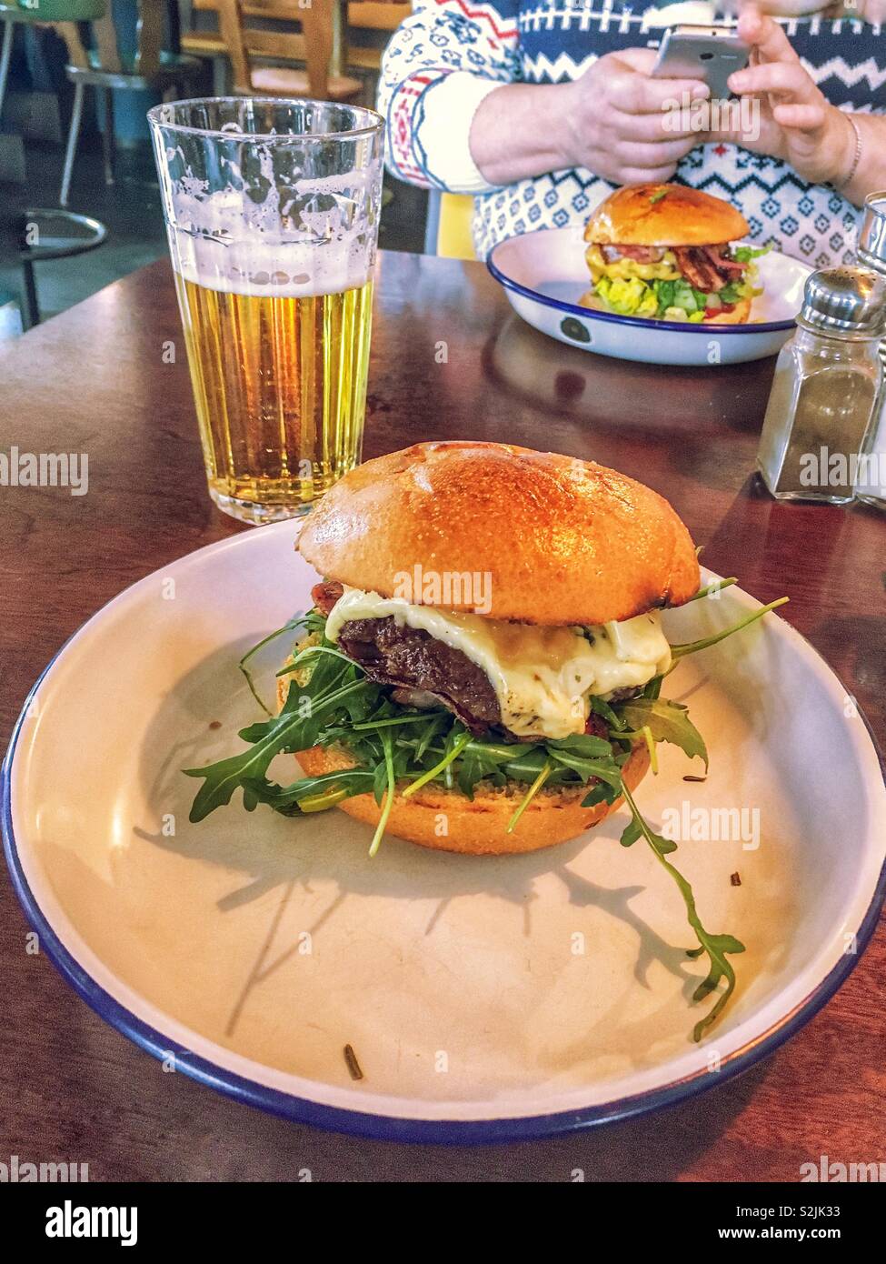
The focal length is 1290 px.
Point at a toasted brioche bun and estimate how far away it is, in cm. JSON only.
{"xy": [506, 534], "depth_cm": 33.5}
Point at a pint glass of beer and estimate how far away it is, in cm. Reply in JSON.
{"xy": [273, 287], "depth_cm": 43.0}
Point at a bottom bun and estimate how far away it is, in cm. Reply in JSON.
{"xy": [481, 810], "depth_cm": 34.4}
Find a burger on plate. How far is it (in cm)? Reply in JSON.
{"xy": [481, 660], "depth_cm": 35.4}
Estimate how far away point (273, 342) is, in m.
0.442
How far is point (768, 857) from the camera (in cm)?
35.4
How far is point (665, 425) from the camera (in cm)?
56.6
